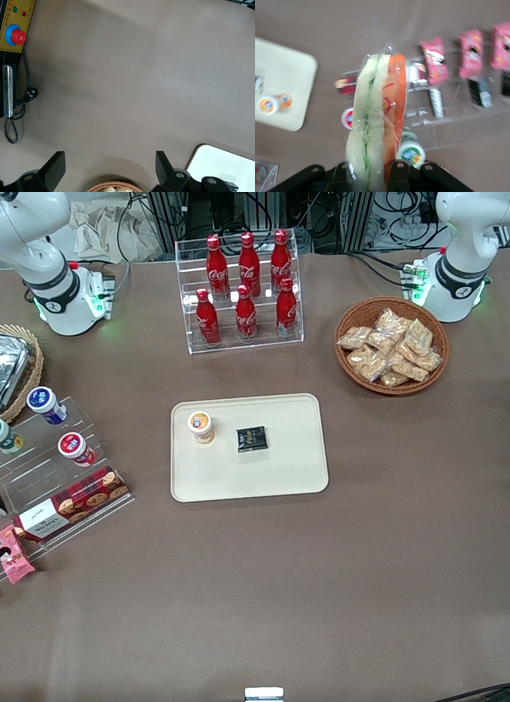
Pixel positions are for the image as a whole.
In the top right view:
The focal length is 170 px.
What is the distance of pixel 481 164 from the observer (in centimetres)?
58.3

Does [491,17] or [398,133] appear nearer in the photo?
[398,133]

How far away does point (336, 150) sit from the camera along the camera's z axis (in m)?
0.594

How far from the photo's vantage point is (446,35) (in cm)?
51.7

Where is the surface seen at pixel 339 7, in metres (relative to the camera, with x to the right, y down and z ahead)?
(-0.135, -0.278, 0.517)

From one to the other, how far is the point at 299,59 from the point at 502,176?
32.42 inches

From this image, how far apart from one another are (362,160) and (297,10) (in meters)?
0.577

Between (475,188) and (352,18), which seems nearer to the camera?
(352,18)

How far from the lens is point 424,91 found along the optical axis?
1.780 ft

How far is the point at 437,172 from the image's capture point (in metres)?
0.098

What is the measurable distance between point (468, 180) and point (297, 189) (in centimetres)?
67.1

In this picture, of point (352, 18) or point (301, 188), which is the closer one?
point (301, 188)

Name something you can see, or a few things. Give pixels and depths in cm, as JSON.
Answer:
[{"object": "sandwich", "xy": [376, 124], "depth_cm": 12.4}, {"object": "tray", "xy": [289, 73], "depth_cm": 55.5}]

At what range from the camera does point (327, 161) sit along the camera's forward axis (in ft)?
1.979

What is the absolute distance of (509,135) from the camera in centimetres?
56.1

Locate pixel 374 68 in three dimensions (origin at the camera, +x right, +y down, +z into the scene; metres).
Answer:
(-0.006, -0.024, 0.143)

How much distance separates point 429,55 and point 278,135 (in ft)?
1.907

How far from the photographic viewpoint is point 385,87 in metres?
0.134
